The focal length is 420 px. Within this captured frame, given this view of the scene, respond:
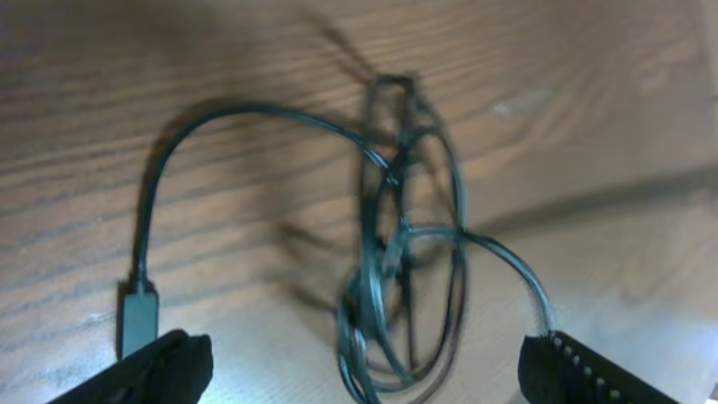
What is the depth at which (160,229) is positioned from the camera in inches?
7.45

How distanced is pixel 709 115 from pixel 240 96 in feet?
2.40

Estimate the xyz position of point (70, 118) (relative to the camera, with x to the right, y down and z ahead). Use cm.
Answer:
(-11.8, -3.4, 17.2)

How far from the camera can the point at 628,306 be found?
446 millimetres

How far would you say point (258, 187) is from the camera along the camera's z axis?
216mm

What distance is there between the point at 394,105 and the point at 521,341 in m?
0.22

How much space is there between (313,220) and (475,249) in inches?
5.41

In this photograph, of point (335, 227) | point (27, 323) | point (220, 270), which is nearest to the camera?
point (27, 323)

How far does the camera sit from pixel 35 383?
161 mm

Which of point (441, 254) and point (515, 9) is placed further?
point (515, 9)

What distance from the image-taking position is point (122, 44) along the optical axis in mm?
184

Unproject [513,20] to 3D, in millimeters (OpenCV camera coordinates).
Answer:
(129, -152, 347)

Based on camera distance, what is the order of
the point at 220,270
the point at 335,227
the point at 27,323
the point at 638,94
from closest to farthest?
the point at 27,323 < the point at 220,270 < the point at 335,227 < the point at 638,94

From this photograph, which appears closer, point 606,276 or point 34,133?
point 34,133

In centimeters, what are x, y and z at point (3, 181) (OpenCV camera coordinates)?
(-13.4, -0.8, 15.9)

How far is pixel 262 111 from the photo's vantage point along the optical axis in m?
0.22

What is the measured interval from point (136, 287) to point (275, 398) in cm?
9.1

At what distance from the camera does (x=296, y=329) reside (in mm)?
224

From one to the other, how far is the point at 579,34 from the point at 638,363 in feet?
1.19

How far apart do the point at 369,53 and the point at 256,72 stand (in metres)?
0.08

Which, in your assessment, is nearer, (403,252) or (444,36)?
(403,252)

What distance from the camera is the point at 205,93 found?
20.3cm

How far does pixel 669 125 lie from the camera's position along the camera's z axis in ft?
1.75
